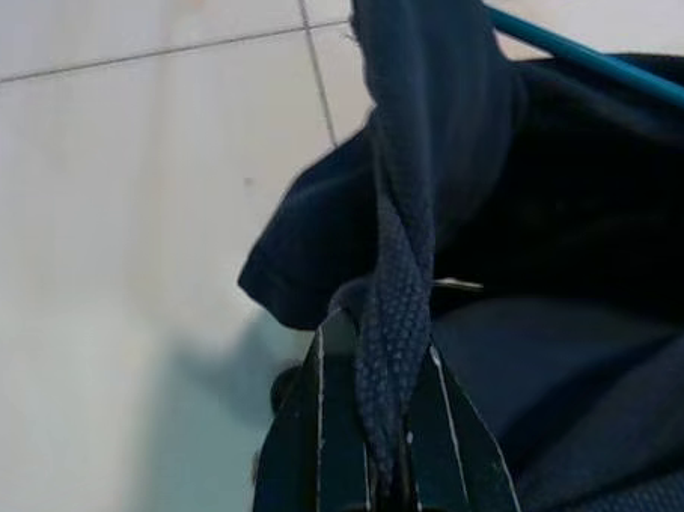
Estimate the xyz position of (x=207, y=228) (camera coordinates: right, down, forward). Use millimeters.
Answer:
(-147, -31, 644)

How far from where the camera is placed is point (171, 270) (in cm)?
63.4

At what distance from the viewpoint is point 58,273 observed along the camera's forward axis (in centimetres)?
61.8

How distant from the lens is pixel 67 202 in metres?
0.628

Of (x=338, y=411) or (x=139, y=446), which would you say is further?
(x=139, y=446)

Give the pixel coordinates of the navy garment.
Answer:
(616, 252)

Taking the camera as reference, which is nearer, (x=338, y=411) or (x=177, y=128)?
(x=338, y=411)

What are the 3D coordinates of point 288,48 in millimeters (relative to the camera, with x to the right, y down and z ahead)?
(-63, -238, 684)

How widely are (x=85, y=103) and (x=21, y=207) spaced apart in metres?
0.132

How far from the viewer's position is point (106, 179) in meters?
0.636

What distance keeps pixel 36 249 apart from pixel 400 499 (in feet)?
2.100

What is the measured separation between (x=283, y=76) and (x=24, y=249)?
33.8 centimetres

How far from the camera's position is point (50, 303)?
24.14 inches

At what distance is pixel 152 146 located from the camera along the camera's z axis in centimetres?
64.7

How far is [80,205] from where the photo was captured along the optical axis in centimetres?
62.9

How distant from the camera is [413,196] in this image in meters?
0.093

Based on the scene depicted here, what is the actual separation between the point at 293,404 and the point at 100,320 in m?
0.598
